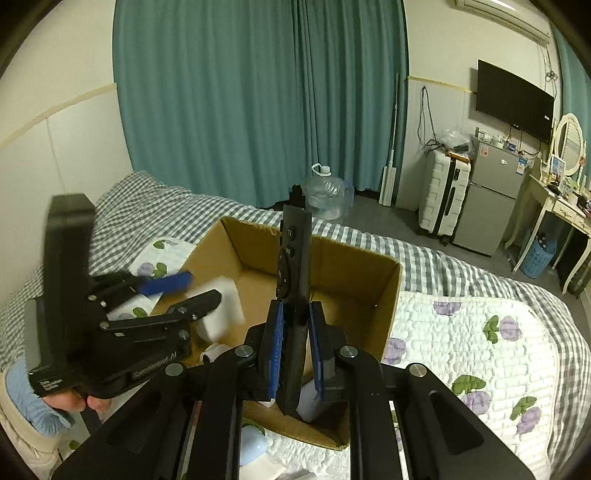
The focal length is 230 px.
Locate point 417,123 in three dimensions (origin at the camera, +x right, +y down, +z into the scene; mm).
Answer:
(974, -988, 1418)

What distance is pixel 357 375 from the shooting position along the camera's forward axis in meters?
0.064

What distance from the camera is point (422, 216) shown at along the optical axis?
144.6 centimetres

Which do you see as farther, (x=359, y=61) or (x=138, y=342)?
(x=359, y=61)

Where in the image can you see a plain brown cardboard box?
(392,295)

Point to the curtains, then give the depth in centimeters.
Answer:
(258,99), 131.6 centimeters

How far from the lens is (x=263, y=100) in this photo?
4.457ft

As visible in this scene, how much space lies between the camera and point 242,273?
34.6cm

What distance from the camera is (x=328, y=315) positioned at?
0.954ft

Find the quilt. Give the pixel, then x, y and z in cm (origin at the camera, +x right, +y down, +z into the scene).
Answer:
(473, 347), at (23.4, 13.1, 20.8)

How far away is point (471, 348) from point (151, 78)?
1373mm

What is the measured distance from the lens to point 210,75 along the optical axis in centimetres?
93.3

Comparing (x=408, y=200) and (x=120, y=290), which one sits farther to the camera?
(x=408, y=200)

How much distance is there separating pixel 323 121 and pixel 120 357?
2174 millimetres

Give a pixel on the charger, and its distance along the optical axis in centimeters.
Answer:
(221,306), 19.7 centimeters

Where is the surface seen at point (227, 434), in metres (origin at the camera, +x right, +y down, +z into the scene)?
(-0.017, 0.046, 0.040)

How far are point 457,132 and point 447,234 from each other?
29.40 inches

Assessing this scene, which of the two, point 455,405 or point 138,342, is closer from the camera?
point 455,405

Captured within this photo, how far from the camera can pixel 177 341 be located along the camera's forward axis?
11.9 centimetres

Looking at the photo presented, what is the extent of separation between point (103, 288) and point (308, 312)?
170mm

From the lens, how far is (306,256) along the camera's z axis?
0.117 m
